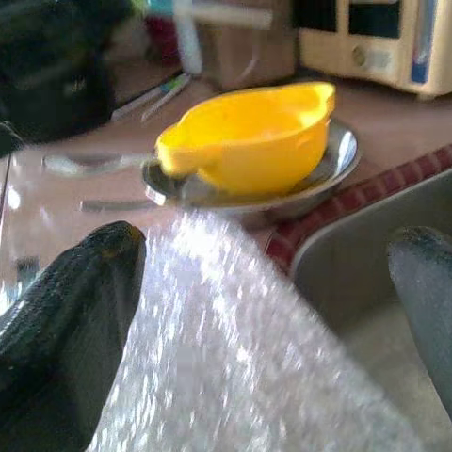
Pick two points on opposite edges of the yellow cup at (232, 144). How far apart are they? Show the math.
Real size ≈ 11.5 cm
Edges: (158, 154), (327, 133)
Size in pixels = √((327 - 158)² + (154 - 133)²) = 170 px
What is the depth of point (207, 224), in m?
0.229
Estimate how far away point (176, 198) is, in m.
0.252
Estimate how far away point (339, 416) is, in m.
0.125
